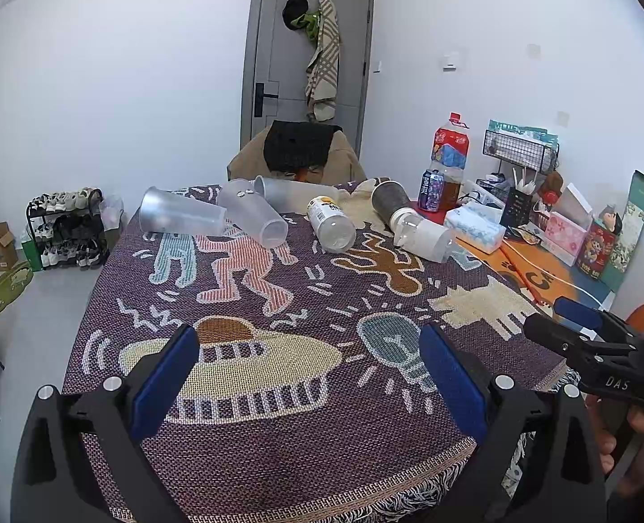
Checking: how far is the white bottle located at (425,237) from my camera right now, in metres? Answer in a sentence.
Along the camera's viewing axis, the white bottle located at (425,237) is 0.453 m out.
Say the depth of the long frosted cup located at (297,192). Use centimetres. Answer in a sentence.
Relative to the camera, the long frosted cup located at (297,192) sits at a depth of 58.3 cm.
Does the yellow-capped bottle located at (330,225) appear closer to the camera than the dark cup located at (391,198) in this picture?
yes
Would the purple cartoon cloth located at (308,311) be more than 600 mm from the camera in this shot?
no
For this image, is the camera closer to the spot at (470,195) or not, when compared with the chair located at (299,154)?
yes
